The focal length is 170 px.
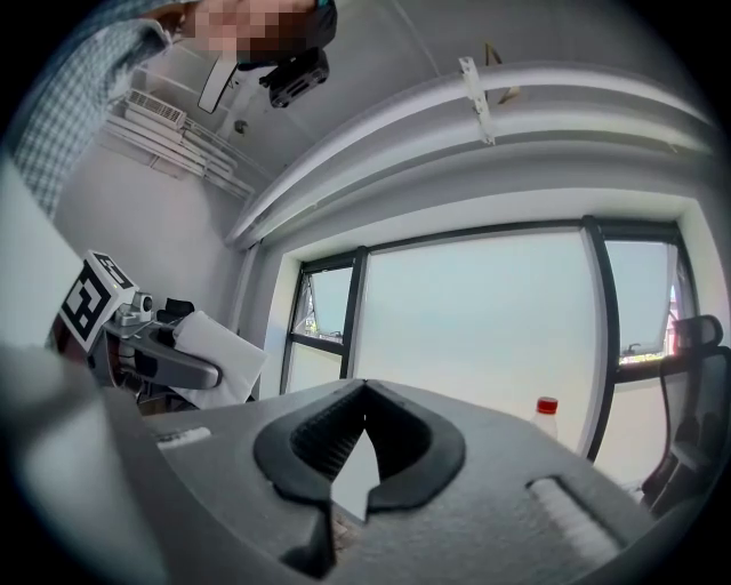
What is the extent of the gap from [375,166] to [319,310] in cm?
144.6

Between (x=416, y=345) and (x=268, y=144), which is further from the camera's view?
(x=268, y=144)

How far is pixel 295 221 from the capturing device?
5.191 ft

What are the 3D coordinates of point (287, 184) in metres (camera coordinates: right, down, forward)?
(-0.579, -0.763, 1.051)

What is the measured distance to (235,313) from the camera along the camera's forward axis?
74.36 inches

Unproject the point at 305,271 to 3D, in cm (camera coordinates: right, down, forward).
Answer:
(-73.0, -23.3, 192.7)

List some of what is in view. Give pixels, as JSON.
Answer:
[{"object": "packet", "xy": [217, 357]}]

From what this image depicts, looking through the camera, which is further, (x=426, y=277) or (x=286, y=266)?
(x=286, y=266)

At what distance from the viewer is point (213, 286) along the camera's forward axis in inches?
76.41

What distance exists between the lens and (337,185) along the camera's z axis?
1.024 m

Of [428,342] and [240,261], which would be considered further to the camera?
[240,261]

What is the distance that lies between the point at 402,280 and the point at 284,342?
1.459 meters

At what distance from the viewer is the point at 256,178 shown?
209.4cm

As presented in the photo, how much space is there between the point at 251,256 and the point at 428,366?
7.940 feet

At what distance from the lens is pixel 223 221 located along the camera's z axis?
200.7 centimetres

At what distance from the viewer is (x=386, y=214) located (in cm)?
105.0

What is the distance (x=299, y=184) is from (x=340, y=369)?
1511 millimetres

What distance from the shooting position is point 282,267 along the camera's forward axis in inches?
71.13
